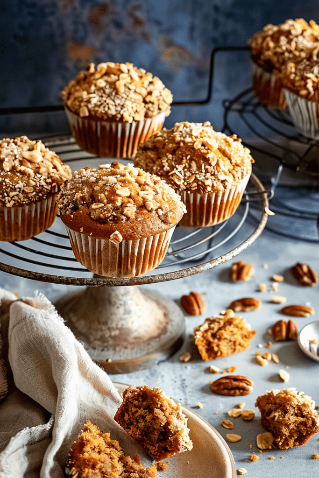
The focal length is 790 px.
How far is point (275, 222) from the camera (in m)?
0.721
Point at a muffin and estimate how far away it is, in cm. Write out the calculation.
Pixel: (118, 218)
Edges: (61, 193), (168, 241)
Size in the image = √((168 - 61)² + (241 - 193)²) = 117 px
Actual size ≈ 7.1 cm
Depth = focal length · actual size / size in the image = 790 · 7.1 / 117 = 47.9 cm
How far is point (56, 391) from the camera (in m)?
0.458
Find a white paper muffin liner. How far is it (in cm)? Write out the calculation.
Pixel: (120, 253)
Edges: (74, 253), (165, 253)
Size in the image = 165 - 74 = 91 px
Actual size ≈ 5.5 cm
Depth = focal length · actual size / size in the image = 790 · 5.5 / 91 = 47.7 cm
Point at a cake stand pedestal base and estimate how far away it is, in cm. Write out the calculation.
Pixel: (124, 325)
Edges: (57, 309), (182, 340)
Size in the image = √((182 - 57)² + (340 - 309)²) = 129 px
Actual size ≈ 9.2 cm
Depth = focal length · actual size / size in the image = 790 · 9.2 / 129 = 56.3 cm
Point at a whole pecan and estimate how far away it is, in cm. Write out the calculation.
Pixel: (232, 385)
Edges: (210, 386), (253, 384)
Size in the image = √((253 - 210)² + (386 - 384)²) = 43 px
Actual size ≈ 2.8 cm
Depth = focal length · actual size / size in the image = 790 · 2.8 / 43 = 51.4 cm
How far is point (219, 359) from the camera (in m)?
0.557
